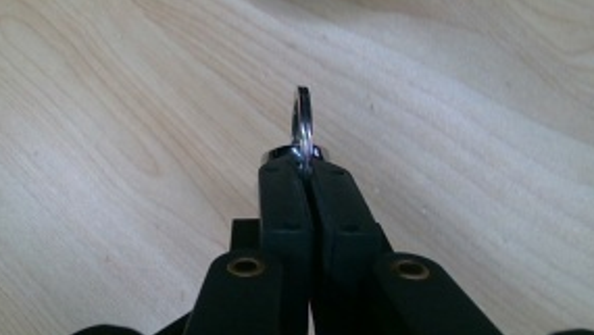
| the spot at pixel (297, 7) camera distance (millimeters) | 196 |
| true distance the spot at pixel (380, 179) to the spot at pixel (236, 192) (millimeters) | 59 |
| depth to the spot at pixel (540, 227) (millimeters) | 184 |
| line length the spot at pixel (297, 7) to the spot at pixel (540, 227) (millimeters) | 134 |
